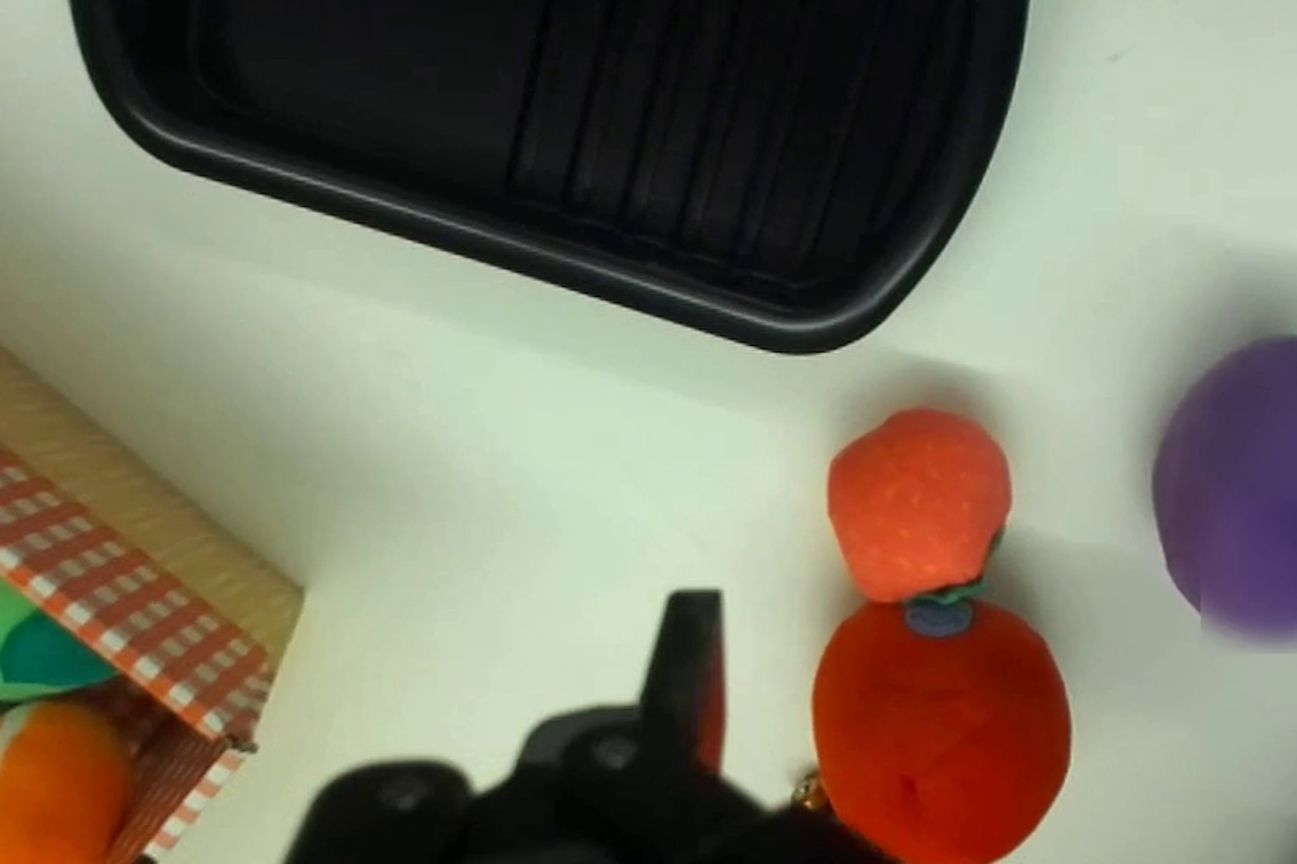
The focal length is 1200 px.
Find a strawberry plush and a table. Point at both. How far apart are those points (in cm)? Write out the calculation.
Strawberry plush: pixel (920, 502), depth ≈ 34.1 cm
Table: pixel (495, 456), depth ≈ 39.2 cm
Offset across the image ≈ 13.5 cm
Depth offset = 39.2 − 34.1 = 5.1 cm
Total distance = √(offset across the image² + depth offset²) = √(13.5² + 5.1²) = 14.4 cm
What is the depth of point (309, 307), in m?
0.379
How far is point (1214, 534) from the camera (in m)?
0.299
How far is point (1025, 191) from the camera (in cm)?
35.7
